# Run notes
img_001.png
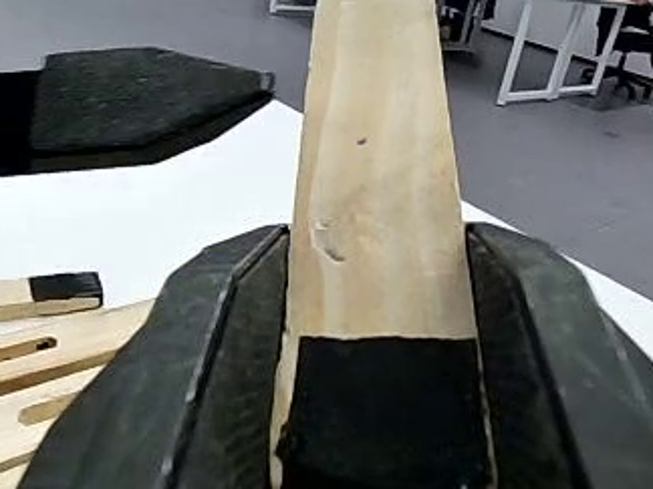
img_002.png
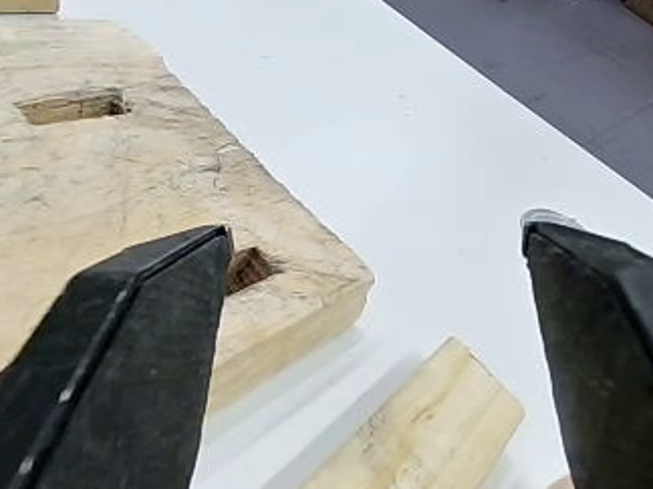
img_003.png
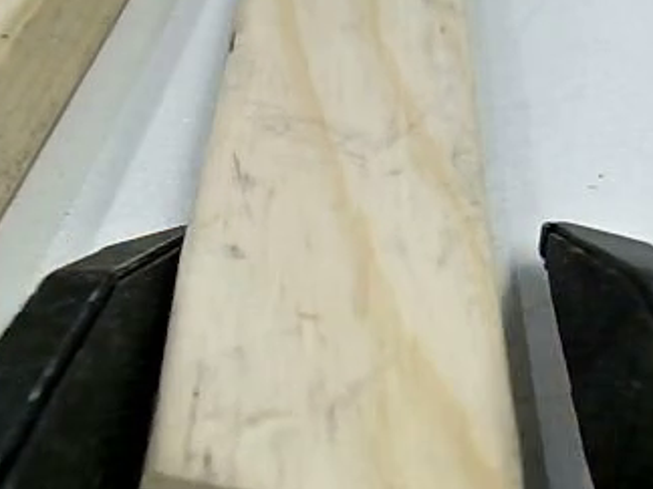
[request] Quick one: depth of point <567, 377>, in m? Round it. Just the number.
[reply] 0.09
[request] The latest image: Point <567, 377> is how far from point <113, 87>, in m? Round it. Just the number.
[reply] 0.10
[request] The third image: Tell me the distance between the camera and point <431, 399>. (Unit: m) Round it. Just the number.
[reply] 0.07
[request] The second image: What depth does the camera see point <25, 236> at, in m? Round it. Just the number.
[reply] 0.18
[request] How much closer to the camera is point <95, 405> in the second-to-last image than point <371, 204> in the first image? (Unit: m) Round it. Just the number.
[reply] 0.04
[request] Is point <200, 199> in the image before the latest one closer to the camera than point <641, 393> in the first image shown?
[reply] no
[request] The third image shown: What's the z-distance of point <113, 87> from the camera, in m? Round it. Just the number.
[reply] 0.12
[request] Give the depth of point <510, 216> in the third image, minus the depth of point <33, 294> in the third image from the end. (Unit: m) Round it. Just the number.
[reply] -0.24
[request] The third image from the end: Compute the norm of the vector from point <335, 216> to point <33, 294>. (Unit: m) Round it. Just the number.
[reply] 0.28
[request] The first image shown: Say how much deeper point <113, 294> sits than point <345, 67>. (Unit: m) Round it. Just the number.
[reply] 0.24
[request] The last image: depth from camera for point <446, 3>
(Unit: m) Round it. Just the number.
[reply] 0.10
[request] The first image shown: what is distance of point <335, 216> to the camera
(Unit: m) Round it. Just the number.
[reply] 0.11
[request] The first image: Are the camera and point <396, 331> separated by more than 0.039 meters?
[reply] yes
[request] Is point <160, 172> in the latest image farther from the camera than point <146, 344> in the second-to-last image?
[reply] yes
